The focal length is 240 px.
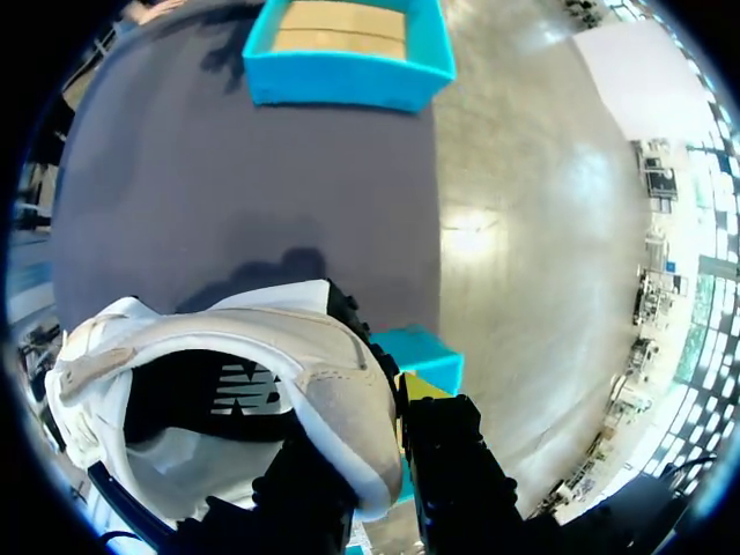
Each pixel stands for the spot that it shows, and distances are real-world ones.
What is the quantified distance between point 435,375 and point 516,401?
7.342 ft

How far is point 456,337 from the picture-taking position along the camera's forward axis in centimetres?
150.9

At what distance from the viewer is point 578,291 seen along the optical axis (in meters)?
2.092

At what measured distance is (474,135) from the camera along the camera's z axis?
4.335ft

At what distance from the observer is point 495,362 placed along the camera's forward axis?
1709 millimetres

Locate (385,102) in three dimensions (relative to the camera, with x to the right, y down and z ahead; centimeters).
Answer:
(-0.1, -31.9, 34.0)

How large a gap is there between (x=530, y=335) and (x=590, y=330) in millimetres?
1678

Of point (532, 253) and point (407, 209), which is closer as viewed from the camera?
point (407, 209)

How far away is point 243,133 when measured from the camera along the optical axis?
0.950ft

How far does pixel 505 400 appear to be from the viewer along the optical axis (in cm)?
189.3

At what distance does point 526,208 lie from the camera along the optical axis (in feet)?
5.162

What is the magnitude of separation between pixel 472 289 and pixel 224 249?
142.3cm

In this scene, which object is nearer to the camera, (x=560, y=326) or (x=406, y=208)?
(x=406, y=208)

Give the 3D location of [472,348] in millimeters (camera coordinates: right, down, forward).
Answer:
(598, 447, 1581)

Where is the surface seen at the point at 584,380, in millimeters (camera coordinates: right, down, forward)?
(3249, 1585, 2767)

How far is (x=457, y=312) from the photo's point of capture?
1.475 m

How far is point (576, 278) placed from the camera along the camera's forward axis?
2.022 metres

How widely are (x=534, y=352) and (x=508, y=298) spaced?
0.773m

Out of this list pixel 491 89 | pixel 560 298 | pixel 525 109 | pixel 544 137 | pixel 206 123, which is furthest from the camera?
pixel 560 298

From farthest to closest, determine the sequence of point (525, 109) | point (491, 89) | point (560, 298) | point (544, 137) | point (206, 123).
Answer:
1. point (560, 298)
2. point (544, 137)
3. point (525, 109)
4. point (491, 89)
5. point (206, 123)

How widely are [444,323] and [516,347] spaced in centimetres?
84.9

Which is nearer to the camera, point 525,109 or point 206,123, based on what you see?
point 206,123

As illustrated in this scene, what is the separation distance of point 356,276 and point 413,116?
324 mm
